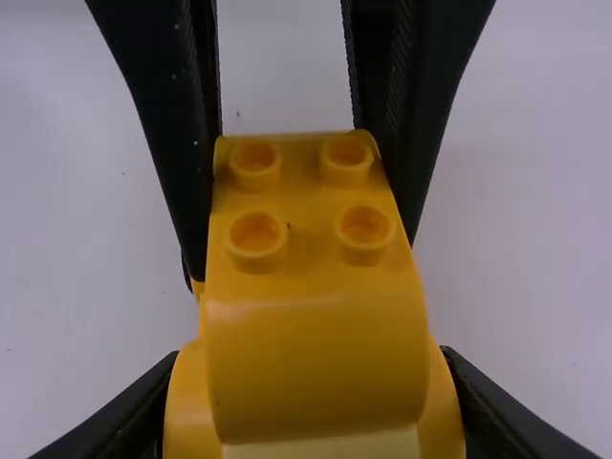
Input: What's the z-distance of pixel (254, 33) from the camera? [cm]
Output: Pixel (254, 33) sits about 22.4 cm away.
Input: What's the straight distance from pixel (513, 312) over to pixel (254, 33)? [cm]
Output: I'd say 20.5 cm.
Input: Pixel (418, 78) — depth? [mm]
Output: Maybe 61 mm.
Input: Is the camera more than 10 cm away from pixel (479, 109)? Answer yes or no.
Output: yes
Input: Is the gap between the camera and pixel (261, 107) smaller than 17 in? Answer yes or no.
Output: yes
